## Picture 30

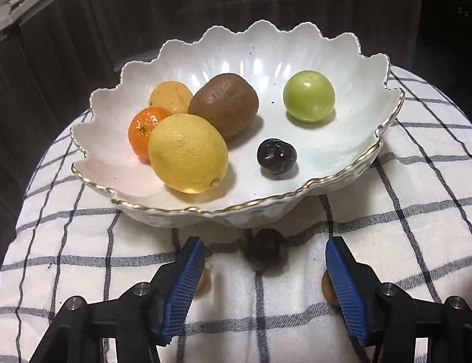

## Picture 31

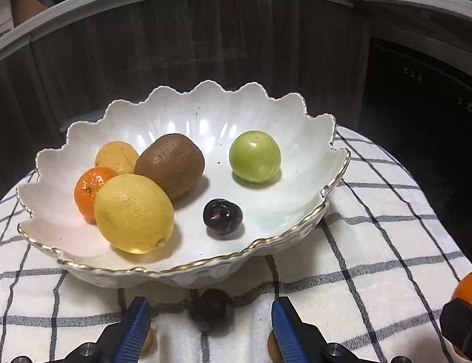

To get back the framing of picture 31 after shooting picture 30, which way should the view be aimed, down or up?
Up
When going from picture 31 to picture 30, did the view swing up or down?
Down
